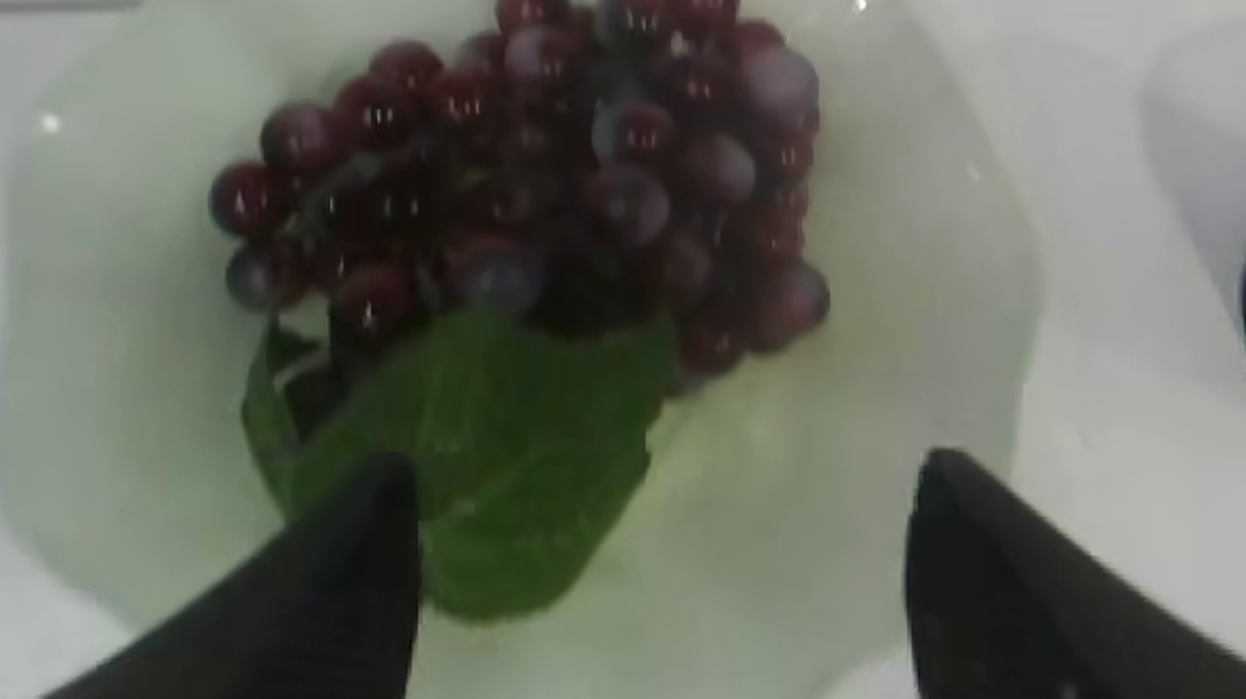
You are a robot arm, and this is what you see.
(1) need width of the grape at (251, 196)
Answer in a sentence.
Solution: I'd put it at 1.8 cm.
